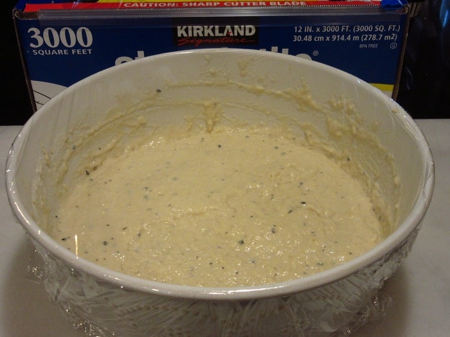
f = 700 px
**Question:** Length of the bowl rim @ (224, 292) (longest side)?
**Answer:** 24.4 centimetres

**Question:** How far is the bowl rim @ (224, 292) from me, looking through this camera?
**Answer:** 39.6 centimetres

